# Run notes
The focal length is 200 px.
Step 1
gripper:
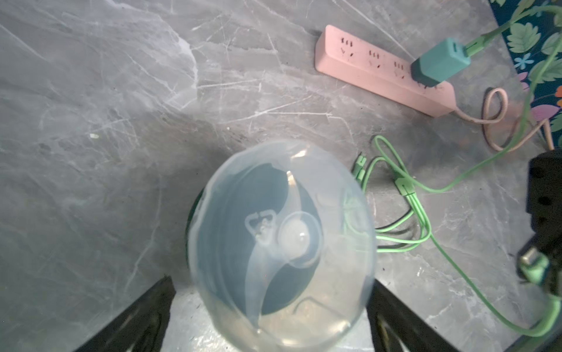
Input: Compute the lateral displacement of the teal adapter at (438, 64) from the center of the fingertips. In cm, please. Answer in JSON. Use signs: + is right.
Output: {"right_cm": 20.9}
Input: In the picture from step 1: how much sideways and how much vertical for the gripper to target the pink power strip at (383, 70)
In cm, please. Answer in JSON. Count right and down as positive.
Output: {"right_cm": 14.6, "down_cm": -8.8}
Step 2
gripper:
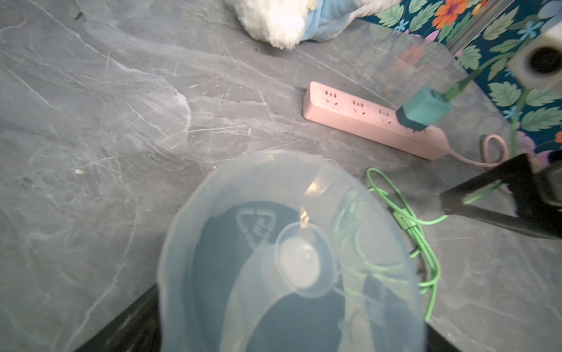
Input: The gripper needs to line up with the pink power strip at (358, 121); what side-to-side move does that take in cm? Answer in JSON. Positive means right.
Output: {"right_cm": 11.8}
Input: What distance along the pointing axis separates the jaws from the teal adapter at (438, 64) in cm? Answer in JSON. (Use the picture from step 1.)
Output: {"result_cm": 21.5}
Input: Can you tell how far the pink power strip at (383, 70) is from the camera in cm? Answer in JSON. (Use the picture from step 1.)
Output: {"result_cm": 25.5}
